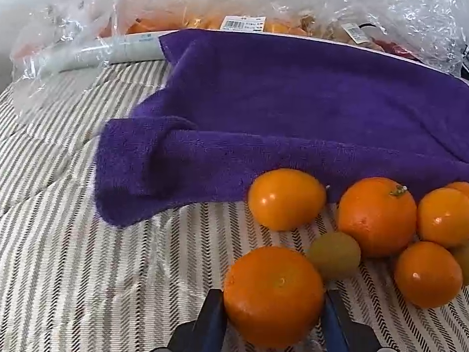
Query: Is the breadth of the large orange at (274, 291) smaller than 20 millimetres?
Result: No.
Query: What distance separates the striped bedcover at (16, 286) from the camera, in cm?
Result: Approximately 11.1 centimetres.
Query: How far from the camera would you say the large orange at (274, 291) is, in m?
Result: Approximately 0.106 metres.
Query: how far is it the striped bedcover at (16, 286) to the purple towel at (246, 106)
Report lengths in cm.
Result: Approximately 20.4 centimetres.
